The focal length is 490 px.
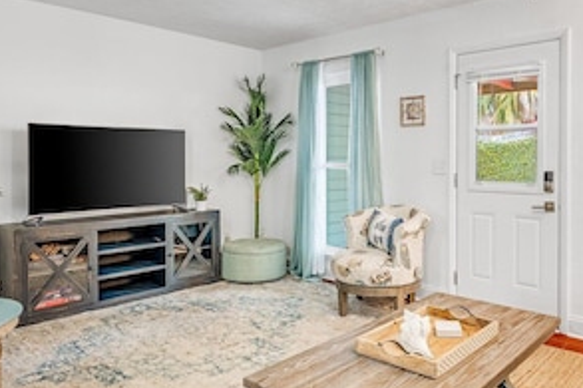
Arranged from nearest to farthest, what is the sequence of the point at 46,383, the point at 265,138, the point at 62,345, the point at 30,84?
the point at 46,383 < the point at 62,345 < the point at 30,84 < the point at 265,138

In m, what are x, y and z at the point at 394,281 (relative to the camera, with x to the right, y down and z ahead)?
(0.77, 0.62, 3.48)

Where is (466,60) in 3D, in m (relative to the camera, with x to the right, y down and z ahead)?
(1.36, -1.02, 3.51)

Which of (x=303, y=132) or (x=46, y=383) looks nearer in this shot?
(x=46, y=383)

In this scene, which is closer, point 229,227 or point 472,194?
point 472,194

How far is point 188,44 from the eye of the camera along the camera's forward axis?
191 inches

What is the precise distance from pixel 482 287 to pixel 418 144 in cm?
123

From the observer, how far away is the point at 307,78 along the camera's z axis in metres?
4.72

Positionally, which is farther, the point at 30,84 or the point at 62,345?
the point at 30,84

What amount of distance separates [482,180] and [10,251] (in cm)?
336

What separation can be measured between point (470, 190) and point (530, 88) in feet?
2.87

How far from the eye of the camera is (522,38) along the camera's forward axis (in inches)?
124

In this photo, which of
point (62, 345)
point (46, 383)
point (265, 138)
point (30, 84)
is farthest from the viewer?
point (265, 138)

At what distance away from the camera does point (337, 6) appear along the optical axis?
12.1ft

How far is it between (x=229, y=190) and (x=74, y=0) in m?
2.17

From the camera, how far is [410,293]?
359 cm

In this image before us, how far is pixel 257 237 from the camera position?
5.24 metres

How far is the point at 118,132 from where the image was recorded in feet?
14.1

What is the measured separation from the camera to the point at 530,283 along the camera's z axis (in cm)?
325

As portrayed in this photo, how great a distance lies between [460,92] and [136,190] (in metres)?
2.79

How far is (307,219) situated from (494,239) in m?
1.88

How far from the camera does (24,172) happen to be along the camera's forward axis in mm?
4123

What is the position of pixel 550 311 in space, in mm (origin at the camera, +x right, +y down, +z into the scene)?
(1770, 795, 3124)
